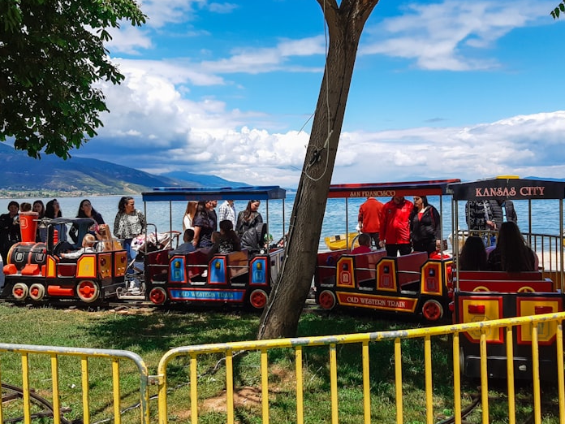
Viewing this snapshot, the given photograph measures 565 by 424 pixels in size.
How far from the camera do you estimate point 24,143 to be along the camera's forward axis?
626 inches

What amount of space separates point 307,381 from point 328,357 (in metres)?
1.03

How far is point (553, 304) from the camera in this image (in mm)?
6030

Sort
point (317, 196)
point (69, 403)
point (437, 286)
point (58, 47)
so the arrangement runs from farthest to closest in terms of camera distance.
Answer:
point (58, 47), point (437, 286), point (317, 196), point (69, 403)

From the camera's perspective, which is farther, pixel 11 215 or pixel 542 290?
pixel 11 215

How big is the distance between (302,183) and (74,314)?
237 inches

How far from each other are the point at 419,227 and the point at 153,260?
5617 mm

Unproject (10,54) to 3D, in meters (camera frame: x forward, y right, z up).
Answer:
(13.78, -6.59, 3.81)

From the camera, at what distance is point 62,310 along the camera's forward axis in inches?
447

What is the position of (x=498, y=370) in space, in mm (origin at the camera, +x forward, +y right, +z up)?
(6030, 2355, -1734)

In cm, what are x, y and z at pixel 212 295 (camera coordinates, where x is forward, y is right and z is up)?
(1100, -137, -163)

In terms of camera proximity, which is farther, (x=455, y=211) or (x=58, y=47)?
(x=58, y=47)

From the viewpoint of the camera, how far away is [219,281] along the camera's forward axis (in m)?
11.0

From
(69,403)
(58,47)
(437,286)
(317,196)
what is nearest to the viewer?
(69,403)

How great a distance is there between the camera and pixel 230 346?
282 cm

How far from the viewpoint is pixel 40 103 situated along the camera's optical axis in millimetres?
15086

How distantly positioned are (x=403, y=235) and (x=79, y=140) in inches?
387

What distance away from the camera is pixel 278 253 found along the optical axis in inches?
442

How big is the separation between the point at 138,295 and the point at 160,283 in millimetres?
2186

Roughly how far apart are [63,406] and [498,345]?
467 cm

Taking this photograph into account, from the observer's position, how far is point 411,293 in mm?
9606

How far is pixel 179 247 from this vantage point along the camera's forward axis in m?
11.9
